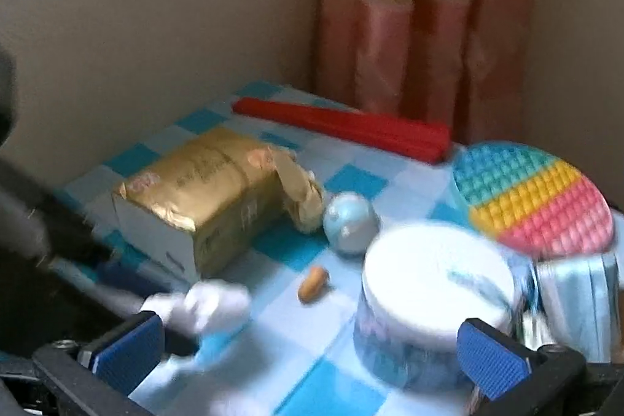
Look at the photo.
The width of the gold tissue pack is 135 millimetres.
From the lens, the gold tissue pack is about 329 millimetres away.
